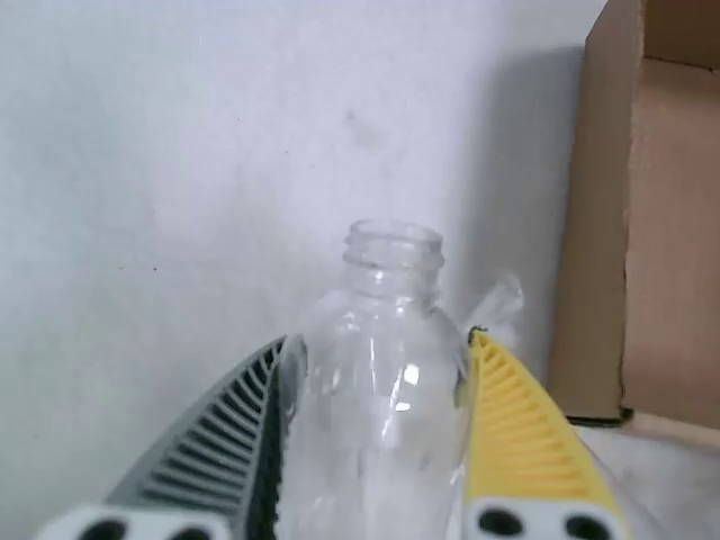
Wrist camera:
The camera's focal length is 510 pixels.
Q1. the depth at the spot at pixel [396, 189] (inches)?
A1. It's 9 in away.

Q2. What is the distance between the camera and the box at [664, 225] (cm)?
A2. That's 20 cm.

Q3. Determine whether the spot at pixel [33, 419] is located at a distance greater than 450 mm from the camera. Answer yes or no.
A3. no

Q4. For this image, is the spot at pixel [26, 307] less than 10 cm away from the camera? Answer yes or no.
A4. no

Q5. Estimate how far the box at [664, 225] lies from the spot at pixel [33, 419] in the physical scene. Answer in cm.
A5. My estimate is 26 cm.

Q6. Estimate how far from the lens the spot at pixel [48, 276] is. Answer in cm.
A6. It's roughly 21 cm from the lens.

